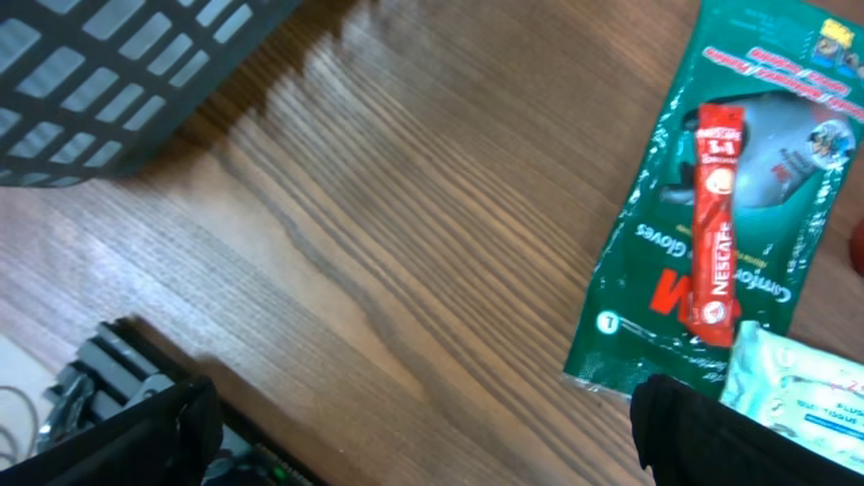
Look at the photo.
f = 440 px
A horizontal line sweeps up the photo from the bottom edge. Which of the pale tissue pack or the packet at (x=772, y=53) does it touch first?
the pale tissue pack
Would the packet at (x=772, y=53) have to move rightward in the picture to reach its centre?
no
Which half of the photo could be discarded by mistake without losing the pale tissue pack, right or left?
left
